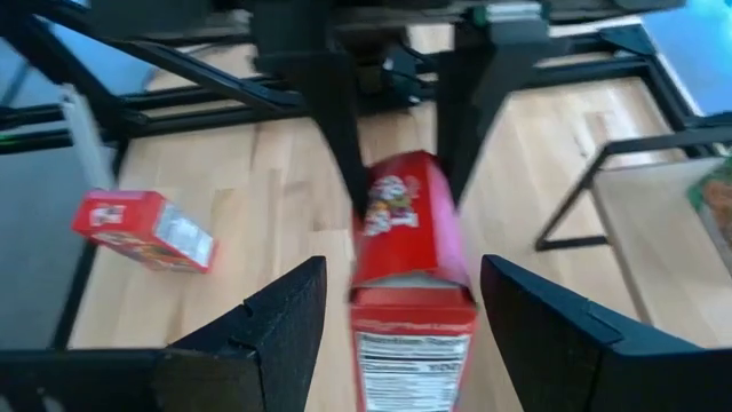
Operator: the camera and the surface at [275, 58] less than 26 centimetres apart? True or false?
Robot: true
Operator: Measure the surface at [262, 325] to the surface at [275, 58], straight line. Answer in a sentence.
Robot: The distance of the surface at [262, 325] from the surface at [275, 58] is about 7.6 centimetres.
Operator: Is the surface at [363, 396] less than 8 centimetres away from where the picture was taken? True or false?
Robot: false
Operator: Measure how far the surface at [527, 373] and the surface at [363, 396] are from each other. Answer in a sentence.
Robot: The Euclidean distance from the surface at [527, 373] to the surface at [363, 396] measures 8.4 centimetres.
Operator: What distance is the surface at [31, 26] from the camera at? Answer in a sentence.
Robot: The distance from the camera to the surface at [31, 26] is 38.7 centimetres.
